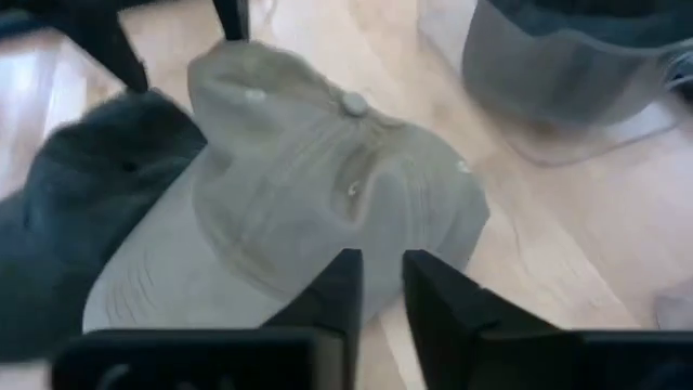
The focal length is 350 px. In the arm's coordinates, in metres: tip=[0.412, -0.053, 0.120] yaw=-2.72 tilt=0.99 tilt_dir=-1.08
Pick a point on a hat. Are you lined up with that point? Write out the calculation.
Hat: pixel (318, 178)
Going straight down, the gripper lands at: (389, 350)
Offset right in the image ≈ -0.028 m
Offset up in the image ≈ 0.062 m
Image right, in the arm's axes = (cos(yaw), sin(yaw)) = (cos(-2.72), sin(-2.72)) = (-0.912, -0.409)
Image up, in the arm's axes = (-sin(yaw), cos(yaw)) = (0.409, -0.912)
Move = offset right × image right + offset up × image up = -0.028 × (-0.912, -0.409) + 0.062 × (0.409, -0.912) = (0.051, -0.045) m
Target = tip + move = (0.412, -0.053) + (0.051, -0.045) = (0.463, -0.098) m
Distance to move = √(0.051² + (-0.045)²) = 0.068 m
Lined up (within 0.02 m)? 0.068 ≥ 0.02, so no
